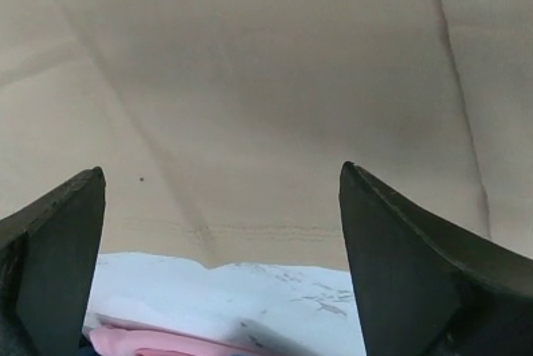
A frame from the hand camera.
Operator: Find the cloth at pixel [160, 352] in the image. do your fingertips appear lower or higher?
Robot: higher
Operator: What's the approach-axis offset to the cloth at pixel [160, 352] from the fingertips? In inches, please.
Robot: 0.4
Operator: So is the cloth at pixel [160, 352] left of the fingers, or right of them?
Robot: left
